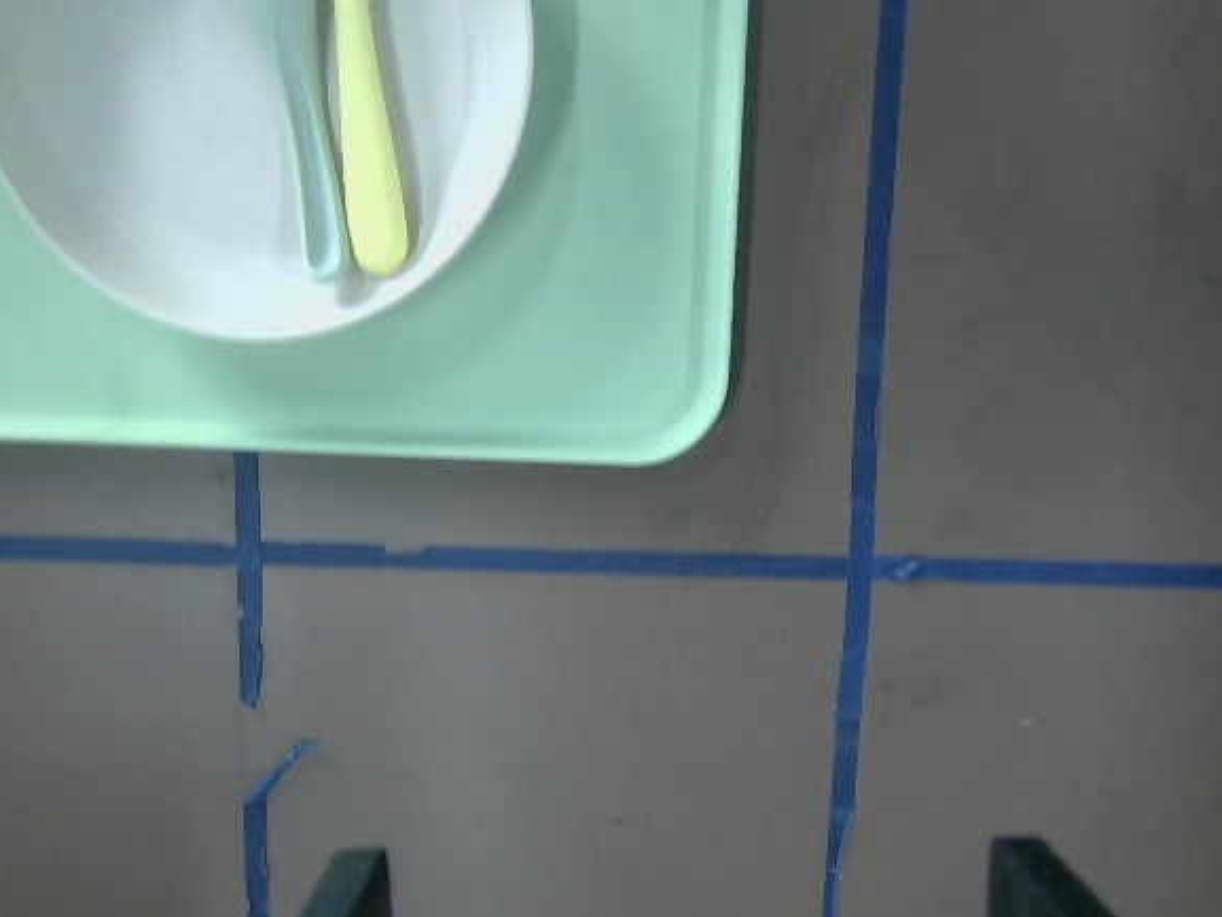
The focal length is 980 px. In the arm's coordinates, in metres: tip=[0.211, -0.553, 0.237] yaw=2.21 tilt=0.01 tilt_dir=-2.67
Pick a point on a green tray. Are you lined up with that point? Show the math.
Green tray: at (570, 339)
Going straight down, the gripper lands at: (644, 599)
Error right in the image ≈ -0.025 m
Error up in the image ≈ 0.103 m
Image right, in the arm's axes = (cos(yaw), sin(yaw)) = (cos(2.21), sin(2.21)) = (-0.597, 0.803)
Image up, in the arm's axes = (-sin(yaw), cos(yaw)) = (-0.803, -0.597)
Move = error right · image right + error up · image up = -0.025 · (-0.597, 0.803) + 0.103 · (-0.803, -0.597) = (-0.068, -0.082) m
Target = tip + move = (0.211, -0.553) + (-0.068, -0.082) = (0.143, -0.635) m
Length of the move = √((-0.068)² + (-0.082)²) = 0.107 m
Lined up (within 0.02 m)? 0.107 ≥ 0.02, so no
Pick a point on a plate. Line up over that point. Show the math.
Plate: at (132, 115)
Going straight down, the gripper lands at: (644, 599)
Error right in the image ≈ -0.184 m
Error up in the image ≈ 0.189 m
Image right, in the arm's axes = (cos(yaw), sin(yaw)) = (cos(2.21), sin(2.21)) = (-0.597, 0.803)
Image up, in the arm's axes = (-sin(yaw), cos(yaw)) = (-0.803, -0.597)
Move = error right · image right + error up · image up = -0.184 · (-0.597, 0.803) + 0.189 · (-0.803, -0.597) = (-0.042, -0.261) m
Target = tip + move = (0.211, -0.553) + (-0.042, -0.261) = (0.169, -0.814) m
Length of the move = √((-0.042)² + (-0.261)²) = 0.264 m
Lined up before the move (within 0.02 m)? 0.264 ≥ 0.02, so no
